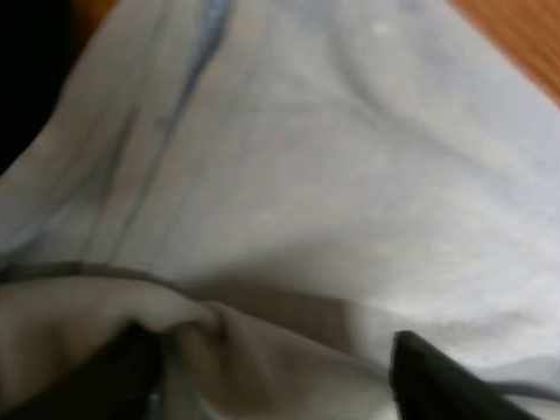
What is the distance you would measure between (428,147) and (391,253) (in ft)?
0.112

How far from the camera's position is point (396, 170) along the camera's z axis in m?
0.113

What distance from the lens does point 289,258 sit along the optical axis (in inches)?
4.23

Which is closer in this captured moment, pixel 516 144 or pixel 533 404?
pixel 516 144

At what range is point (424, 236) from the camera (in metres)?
0.119

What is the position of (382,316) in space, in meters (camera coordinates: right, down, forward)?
(0.032, 0.033, 0.118)

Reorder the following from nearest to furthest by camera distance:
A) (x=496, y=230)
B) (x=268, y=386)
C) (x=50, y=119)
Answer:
(x=50, y=119) → (x=268, y=386) → (x=496, y=230)

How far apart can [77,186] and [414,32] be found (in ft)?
0.325

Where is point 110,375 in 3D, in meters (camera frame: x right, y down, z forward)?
(-0.032, 0.031, 0.070)

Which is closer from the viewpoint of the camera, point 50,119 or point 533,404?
point 50,119

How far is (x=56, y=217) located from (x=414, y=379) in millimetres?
89

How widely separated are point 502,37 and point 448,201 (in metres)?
0.053

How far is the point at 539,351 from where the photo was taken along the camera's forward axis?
0.141 metres

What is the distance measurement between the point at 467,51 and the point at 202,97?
8.1 cm

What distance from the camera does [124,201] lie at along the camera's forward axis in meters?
0.091

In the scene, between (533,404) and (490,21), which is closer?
(490,21)

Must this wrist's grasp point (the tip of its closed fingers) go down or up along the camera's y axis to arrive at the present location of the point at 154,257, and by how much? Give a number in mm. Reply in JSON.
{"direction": "up", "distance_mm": 22}

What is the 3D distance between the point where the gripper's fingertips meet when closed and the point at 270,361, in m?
0.014

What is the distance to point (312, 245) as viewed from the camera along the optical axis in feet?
0.358

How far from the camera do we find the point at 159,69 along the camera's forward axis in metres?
0.089

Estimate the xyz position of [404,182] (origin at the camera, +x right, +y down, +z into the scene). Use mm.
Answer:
(37, -8, 115)

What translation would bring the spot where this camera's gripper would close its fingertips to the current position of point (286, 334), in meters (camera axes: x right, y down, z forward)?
(0.004, 0.001, 0.013)

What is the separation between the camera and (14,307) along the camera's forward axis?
88 millimetres

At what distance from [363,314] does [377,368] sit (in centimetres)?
2.0

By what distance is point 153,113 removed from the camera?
9.0 cm

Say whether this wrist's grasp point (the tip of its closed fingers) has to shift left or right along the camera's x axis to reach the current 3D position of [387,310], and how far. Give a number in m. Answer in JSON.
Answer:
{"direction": "right", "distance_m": 0.035}

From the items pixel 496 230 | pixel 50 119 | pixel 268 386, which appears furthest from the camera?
pixel 496 230
